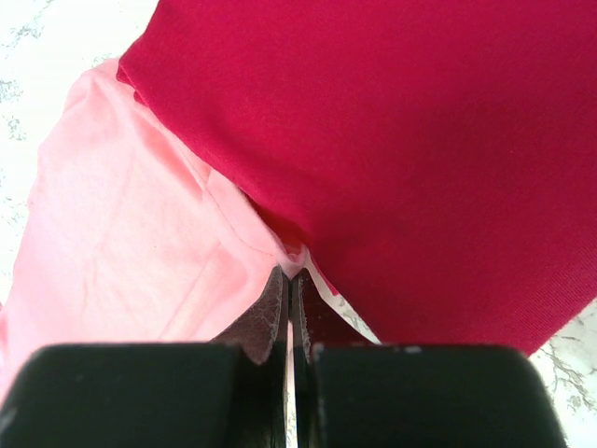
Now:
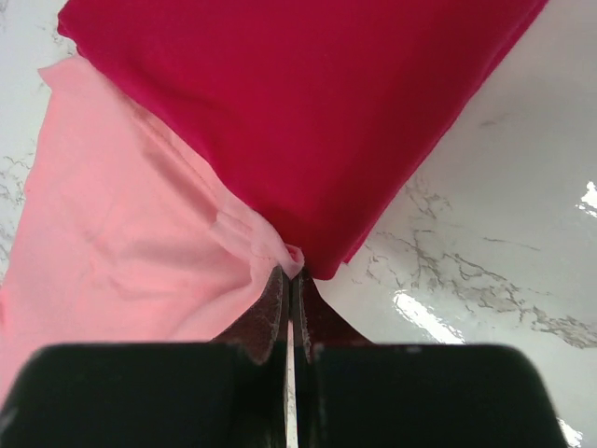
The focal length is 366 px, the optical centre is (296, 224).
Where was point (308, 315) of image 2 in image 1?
on the gripper
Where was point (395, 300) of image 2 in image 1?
hidden
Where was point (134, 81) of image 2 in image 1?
[214, 146]
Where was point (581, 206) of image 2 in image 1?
out of view
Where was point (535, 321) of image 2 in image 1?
out of view
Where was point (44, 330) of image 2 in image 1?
hidden
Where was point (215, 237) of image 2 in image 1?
hidden
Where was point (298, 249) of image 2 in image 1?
moved
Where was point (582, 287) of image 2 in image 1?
out of view
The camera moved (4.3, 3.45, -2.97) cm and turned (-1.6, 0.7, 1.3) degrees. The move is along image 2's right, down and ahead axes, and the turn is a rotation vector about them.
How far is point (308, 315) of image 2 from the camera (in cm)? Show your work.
Same point in image 1: it moves with the camera, so can't triangulate
Depth by eye ~ 9.4 cm
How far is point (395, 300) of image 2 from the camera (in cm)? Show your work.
Same point in image 1: hidden, so can't triangulate
Depth by eye ~ 18.3 cm
